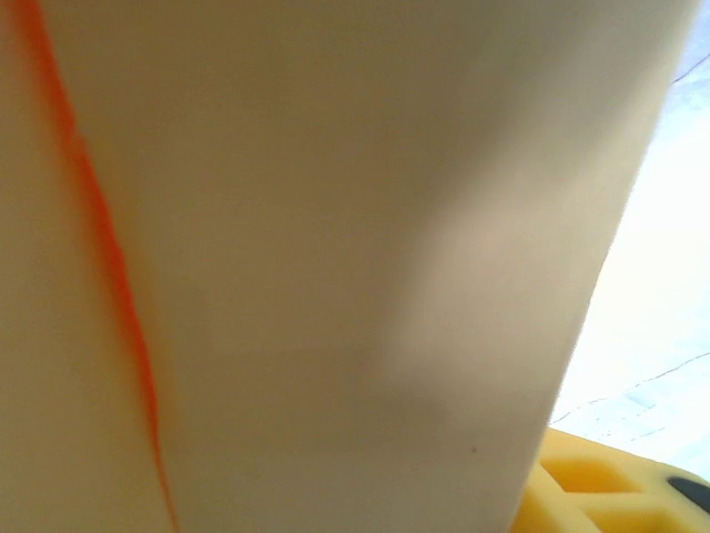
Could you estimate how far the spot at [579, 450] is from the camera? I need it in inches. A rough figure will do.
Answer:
3 in
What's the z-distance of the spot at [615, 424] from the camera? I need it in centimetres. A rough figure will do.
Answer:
16 cm
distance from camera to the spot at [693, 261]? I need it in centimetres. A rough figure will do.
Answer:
13 cm
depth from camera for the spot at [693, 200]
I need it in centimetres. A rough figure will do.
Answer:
12 cm
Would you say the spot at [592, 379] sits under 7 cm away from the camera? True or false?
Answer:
False
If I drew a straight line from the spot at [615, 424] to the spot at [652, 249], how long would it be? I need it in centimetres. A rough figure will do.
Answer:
7 cm
